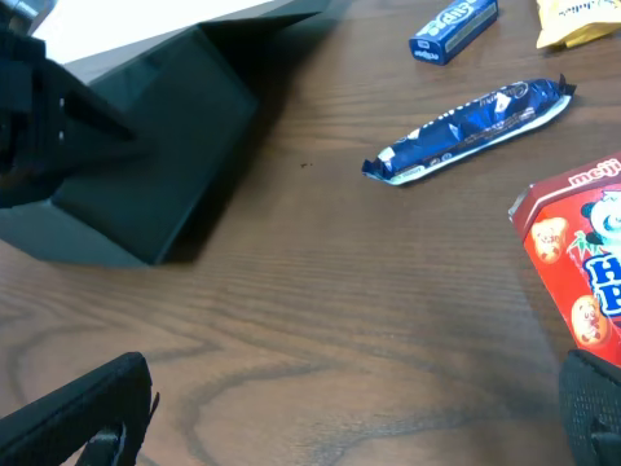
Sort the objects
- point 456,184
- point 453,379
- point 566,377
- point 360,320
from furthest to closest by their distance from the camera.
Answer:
point 456,184, point 360,320, point 453,379, point 566,377

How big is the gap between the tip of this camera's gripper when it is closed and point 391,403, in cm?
13.2

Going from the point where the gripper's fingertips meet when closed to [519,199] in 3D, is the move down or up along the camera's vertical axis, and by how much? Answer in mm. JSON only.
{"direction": "up", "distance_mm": 52}

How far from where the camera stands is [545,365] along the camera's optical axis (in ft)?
0.616

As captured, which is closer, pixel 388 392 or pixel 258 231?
pixel 388 392

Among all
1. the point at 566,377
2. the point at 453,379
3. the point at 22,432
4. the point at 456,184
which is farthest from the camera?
the point at 456,184

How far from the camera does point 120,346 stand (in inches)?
12.79

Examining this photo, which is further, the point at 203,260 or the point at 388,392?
the point at 203,260

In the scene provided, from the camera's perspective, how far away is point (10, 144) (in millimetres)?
245

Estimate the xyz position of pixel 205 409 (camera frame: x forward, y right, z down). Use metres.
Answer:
(0.259, -0.063, 0.106)

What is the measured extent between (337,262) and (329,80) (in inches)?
9.03

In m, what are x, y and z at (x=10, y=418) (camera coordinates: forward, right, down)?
(0.069, -0.046, 0.029)

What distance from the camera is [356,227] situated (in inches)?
11.52

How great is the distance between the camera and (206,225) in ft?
1.211

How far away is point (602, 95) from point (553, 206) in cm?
13.8

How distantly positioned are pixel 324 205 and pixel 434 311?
12.7cm

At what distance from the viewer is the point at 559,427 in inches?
6.76

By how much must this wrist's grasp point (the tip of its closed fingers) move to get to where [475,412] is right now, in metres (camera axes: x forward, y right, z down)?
(0.096, 0.069, 0.050)

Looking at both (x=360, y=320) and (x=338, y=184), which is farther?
(x=338, y=184)

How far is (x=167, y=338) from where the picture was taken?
309mm

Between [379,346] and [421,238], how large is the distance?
2.91 inches

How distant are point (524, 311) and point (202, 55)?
0.310 metres

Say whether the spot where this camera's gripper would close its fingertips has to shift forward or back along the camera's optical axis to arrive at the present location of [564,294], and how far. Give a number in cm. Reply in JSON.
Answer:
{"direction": "forward", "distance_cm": 8.2}

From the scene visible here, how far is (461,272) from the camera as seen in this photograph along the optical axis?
236 mm

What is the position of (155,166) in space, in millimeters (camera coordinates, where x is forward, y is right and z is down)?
(317, -112, -49)

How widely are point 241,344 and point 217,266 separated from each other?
0.077 m

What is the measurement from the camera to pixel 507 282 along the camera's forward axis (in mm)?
220
